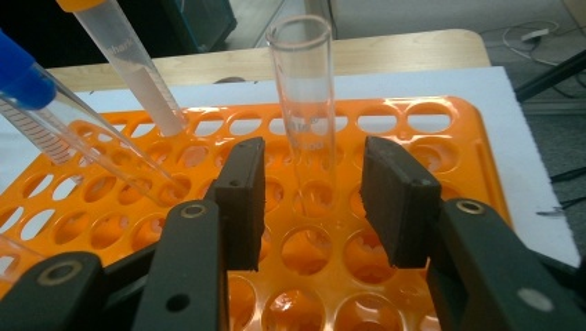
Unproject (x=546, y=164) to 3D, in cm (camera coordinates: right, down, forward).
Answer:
(77.5, -0.1, 90.9)

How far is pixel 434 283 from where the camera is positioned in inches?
2.76

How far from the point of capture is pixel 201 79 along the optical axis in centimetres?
34.9

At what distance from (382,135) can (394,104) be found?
2.0 cm

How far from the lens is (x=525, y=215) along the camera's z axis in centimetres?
14.5

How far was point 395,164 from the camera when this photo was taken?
81 mm

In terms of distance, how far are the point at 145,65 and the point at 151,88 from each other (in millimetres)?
12

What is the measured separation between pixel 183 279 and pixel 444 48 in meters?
0.311

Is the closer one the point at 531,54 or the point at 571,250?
the point at 571,250

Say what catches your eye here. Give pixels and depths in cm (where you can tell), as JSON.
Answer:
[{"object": "blue-capped tube", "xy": [43, 116], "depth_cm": 9.4}, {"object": "orange-capped tube", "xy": [130, 71], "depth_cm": 13.5}, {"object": "clear uncapped tube", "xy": [308, 104]}]

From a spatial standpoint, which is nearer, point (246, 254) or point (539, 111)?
point (246, 254)

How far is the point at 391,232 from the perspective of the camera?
79 mm

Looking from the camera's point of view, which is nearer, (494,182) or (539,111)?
(494,182)

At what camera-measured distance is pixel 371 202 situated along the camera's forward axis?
9.2 cm

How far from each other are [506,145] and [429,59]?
13.2 cm

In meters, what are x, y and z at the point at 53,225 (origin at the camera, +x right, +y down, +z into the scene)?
(-0.114, 0.029, 0.142)

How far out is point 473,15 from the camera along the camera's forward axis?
1561mm

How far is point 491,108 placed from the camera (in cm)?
19.5
